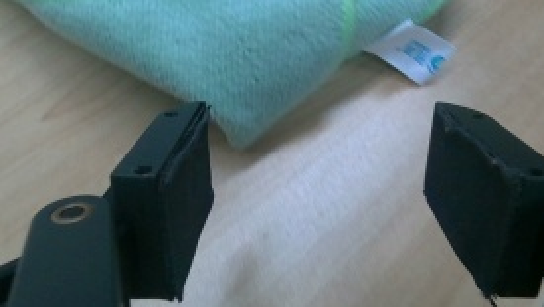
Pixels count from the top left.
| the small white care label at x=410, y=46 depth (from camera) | 7.2 inches. |
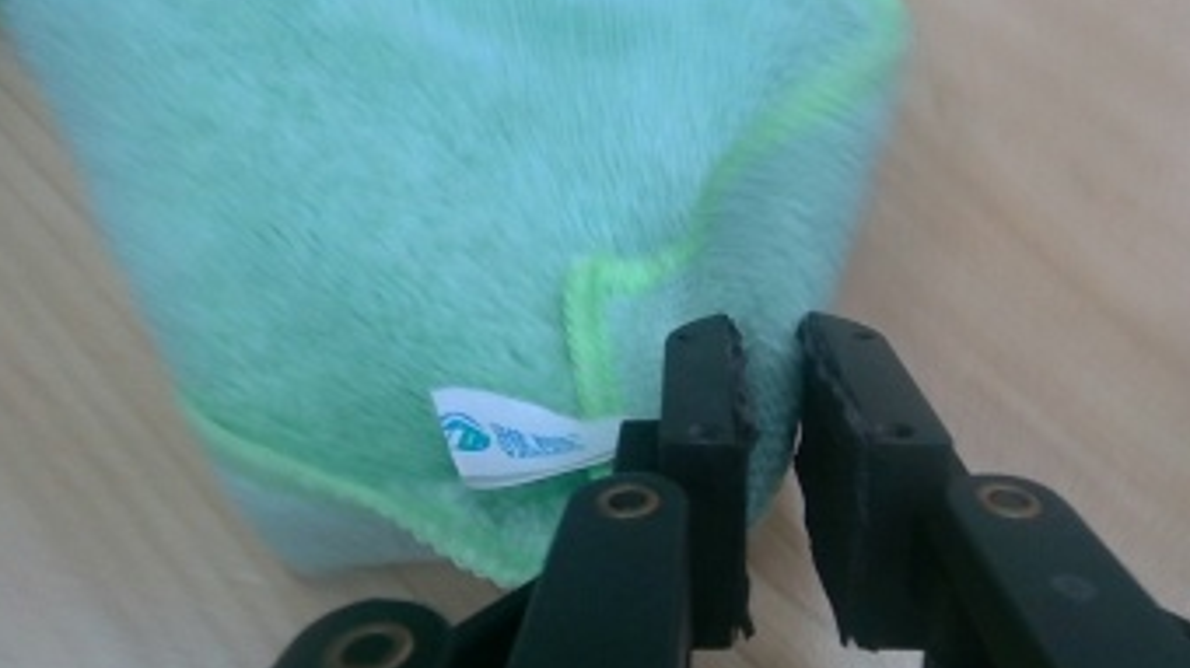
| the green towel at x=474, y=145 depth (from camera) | 6.0 inches. |
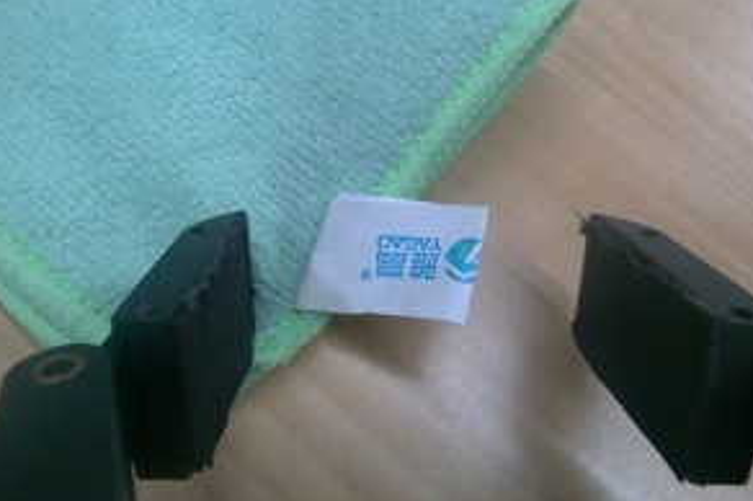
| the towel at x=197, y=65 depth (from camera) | 4.3 inches. |
